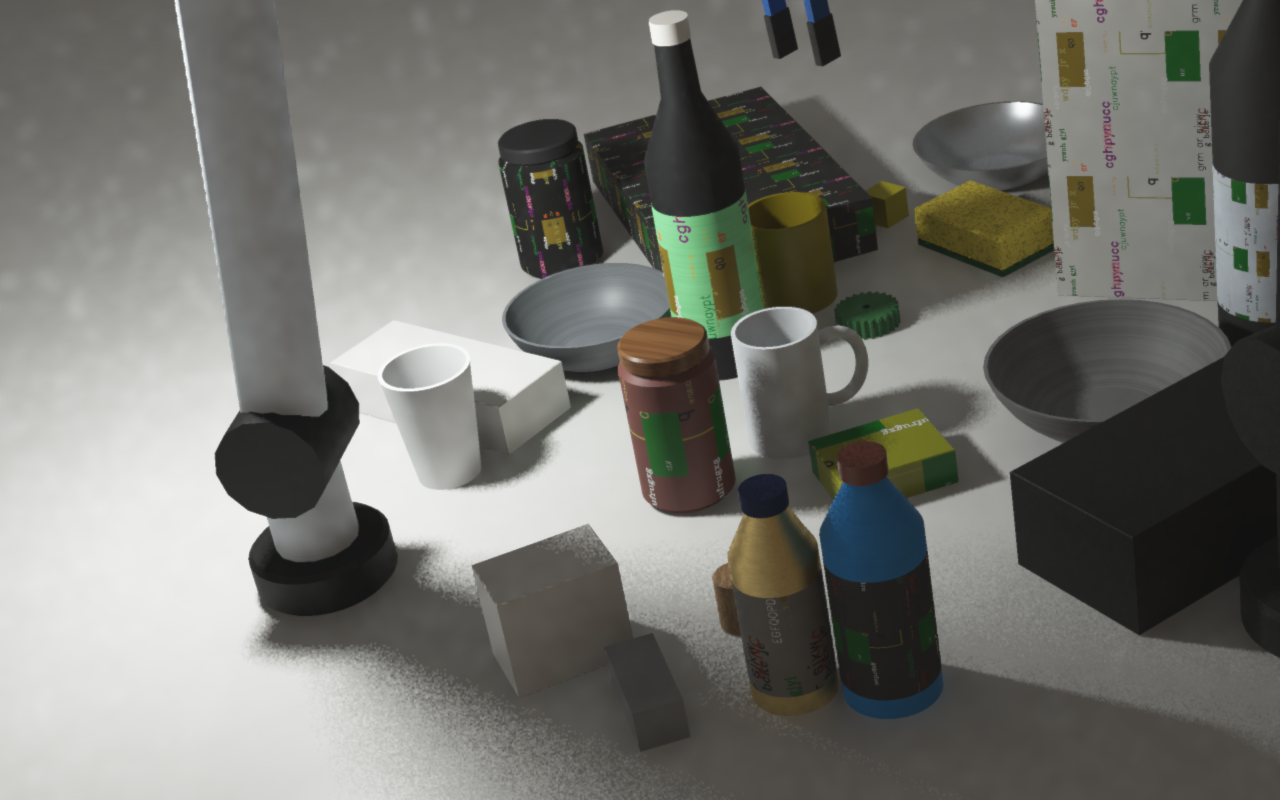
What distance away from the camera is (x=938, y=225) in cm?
186.4

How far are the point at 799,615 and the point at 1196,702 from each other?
0.25 m

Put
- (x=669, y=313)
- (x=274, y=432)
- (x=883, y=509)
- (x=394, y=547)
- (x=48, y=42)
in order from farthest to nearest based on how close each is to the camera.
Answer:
(x=48, y=42) > (x=669, y=313) > (x=394, y=547) > (x=274, y=432) > (x=883, y=509)

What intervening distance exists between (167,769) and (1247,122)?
88.0 cm

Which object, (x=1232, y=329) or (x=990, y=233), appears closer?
(x=1232, y=329)

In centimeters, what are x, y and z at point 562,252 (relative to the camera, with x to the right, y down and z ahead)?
(-7.1, -13.4, 194.3)

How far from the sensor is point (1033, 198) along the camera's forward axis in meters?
1.94

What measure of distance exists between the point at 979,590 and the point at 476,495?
42.0 centimetres

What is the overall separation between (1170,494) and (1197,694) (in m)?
0.13

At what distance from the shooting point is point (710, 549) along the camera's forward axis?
5.056ft

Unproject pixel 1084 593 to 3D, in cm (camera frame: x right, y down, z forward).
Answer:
(29.3, 12.8, 140.7)

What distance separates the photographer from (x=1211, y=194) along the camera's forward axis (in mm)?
1680

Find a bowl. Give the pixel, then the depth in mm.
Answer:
(585,313), 1867 mm

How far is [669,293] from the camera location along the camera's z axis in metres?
1.74

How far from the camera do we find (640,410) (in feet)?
5.07

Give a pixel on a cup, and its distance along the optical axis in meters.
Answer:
[435,412], 1.631 meters

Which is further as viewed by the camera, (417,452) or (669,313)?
(669,313)

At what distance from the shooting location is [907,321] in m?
1.78

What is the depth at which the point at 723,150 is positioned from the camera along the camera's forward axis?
1666 millimetres
